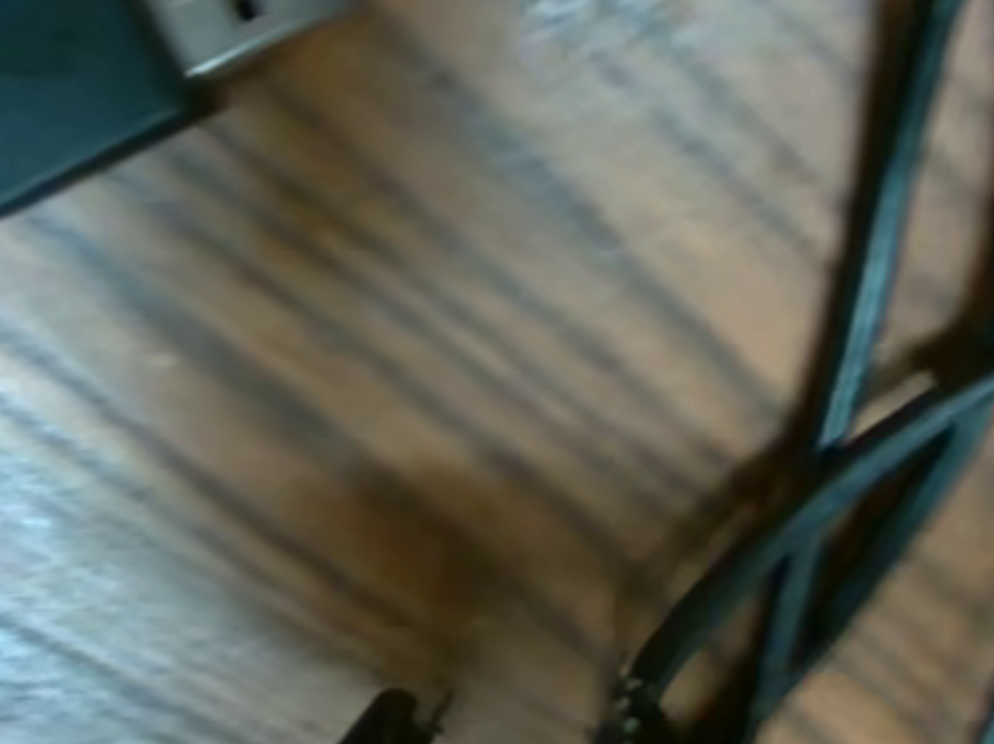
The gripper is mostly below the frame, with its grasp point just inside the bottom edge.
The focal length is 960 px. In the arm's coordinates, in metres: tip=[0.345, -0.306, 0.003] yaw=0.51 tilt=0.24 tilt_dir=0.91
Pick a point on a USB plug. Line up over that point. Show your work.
USB plug: at (63, 22)
Spot straight below the gripper: (497, 690)
Error right in the picture ≈ -0.031 m
Error up in the picture ≈ 0.067 m
Picture right, in the arm's axes = (cos(yaw), sin(yaw)) = (cos(0.51), sin(0.51)) = (0.873, 0.488)
Picture up, in the arm's axes = (-sin(yaw), cos(yaw)) = (-0.488, 0.873)
Move = error right · picture right + error up · picture up = -0.031 · (0.873, 0.488) + 0.067 · (-0.488, 0.873) = (-0.060, 0.043) m
Target = tip + move = (0.345, -0.306) + (-0.060, 0.043) = (0.285, -0.263) m
Length of the move = √((-0.060)² + 0.043²) = 0.074 m
Lined up before moving (within 0.02 m)? 0.074 ≥ 0.02, so no
